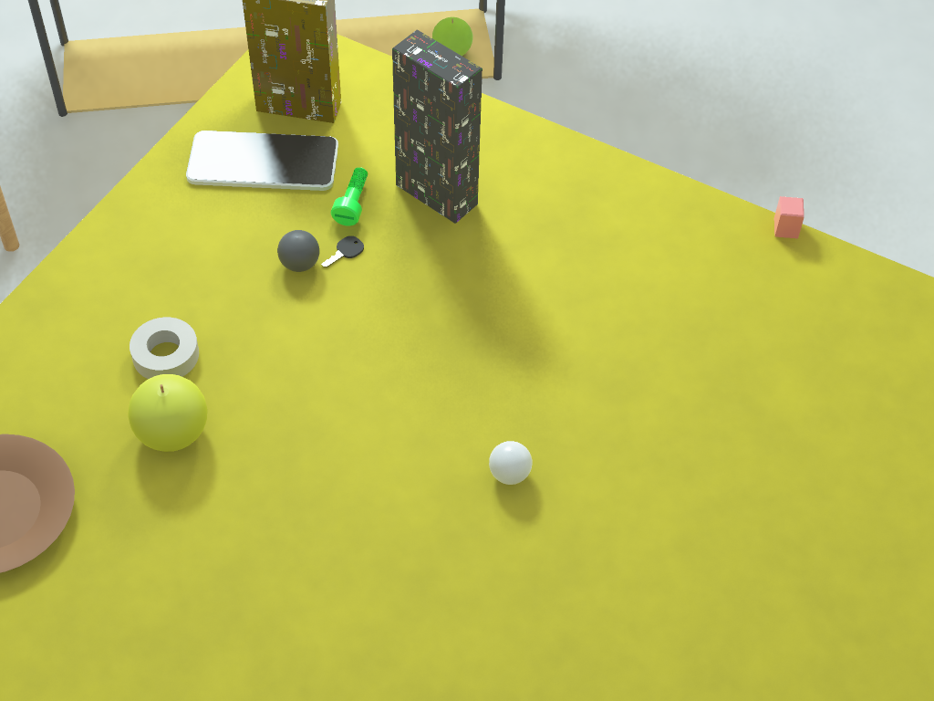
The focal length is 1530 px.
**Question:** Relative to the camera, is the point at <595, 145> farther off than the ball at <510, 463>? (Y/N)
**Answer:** Y

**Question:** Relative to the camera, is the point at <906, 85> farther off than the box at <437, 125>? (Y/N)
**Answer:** Y

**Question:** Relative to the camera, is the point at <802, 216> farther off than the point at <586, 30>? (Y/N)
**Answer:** N

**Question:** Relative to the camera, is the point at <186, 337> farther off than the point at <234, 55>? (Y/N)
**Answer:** N

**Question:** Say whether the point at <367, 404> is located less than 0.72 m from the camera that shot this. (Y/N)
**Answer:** N

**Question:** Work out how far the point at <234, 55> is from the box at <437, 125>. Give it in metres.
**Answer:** 1.7 m

